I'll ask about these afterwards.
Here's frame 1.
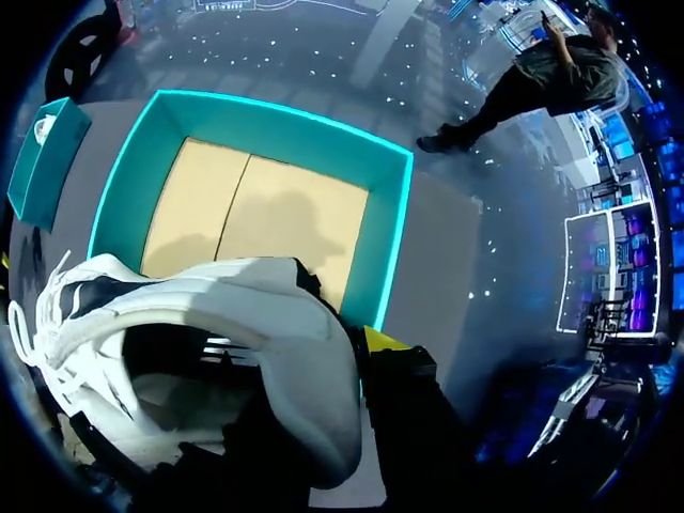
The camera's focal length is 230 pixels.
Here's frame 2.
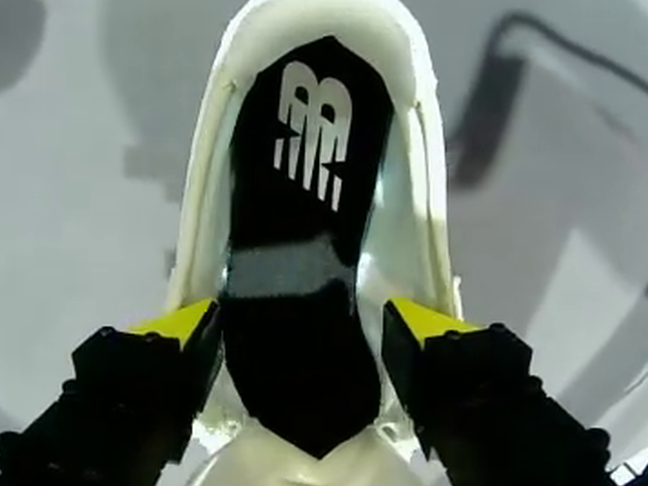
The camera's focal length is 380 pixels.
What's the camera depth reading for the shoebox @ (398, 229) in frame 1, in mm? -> 241 mm
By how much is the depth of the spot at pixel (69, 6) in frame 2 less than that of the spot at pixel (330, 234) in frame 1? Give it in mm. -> 207 mm
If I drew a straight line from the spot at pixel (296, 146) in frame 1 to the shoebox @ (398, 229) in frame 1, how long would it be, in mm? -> 184 mm
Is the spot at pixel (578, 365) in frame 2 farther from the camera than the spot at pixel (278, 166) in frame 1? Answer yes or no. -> no
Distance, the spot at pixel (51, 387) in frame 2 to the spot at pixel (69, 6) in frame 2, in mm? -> 259 mm
